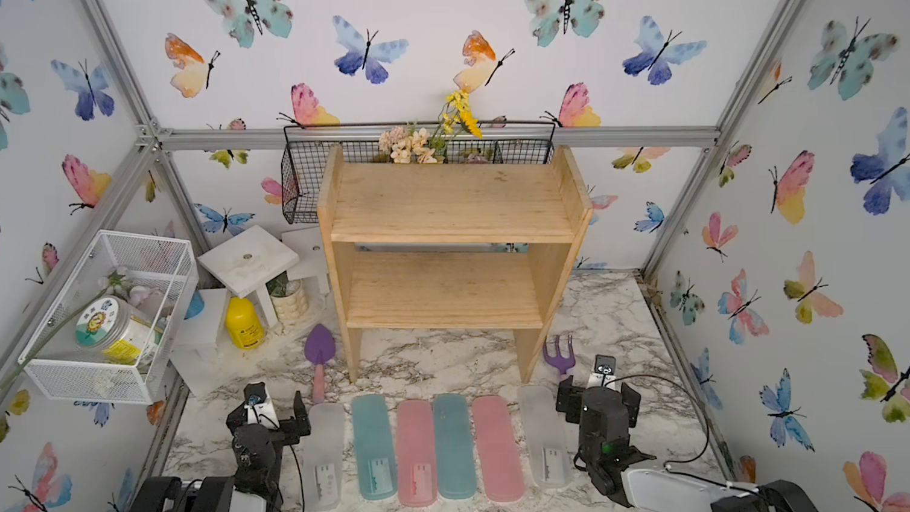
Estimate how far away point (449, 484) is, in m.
0.87
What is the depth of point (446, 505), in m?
0.85
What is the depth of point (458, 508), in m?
0.85
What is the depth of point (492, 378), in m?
1.03
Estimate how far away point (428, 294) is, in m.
0.91
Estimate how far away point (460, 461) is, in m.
0.90
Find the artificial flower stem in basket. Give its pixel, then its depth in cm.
(133, 294), 76.6 cm
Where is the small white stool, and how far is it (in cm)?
(246, 263), 94.2 cm
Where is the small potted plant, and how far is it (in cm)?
(288, 297), 106.5 cm
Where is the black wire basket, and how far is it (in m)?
(300, 168), 0.988 m
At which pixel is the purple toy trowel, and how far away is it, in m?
(320, 343), 1.094 m
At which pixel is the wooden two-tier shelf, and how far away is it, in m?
(368, 211), 0.730 m
